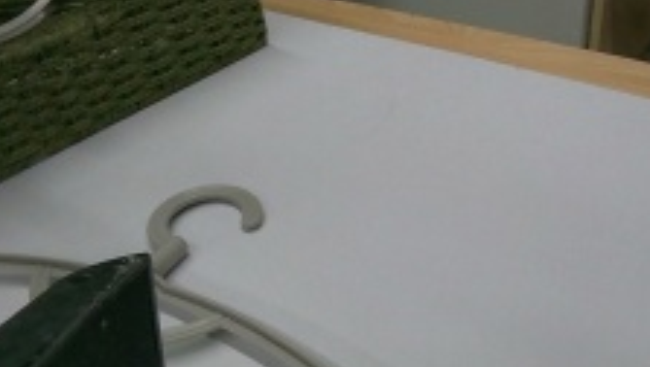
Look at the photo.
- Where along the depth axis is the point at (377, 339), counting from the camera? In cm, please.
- The camera is 28.0 centimetres from the point at (377, 339).
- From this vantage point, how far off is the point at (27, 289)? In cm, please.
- Around 34.8 centimetres.
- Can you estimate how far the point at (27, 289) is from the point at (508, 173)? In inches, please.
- Approximately 10.8 inches.
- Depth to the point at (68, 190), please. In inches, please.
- Around 16.7 inches.
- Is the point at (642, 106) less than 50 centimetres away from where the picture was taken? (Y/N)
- Y
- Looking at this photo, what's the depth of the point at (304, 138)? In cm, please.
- The depth is 43.5 centimetres.
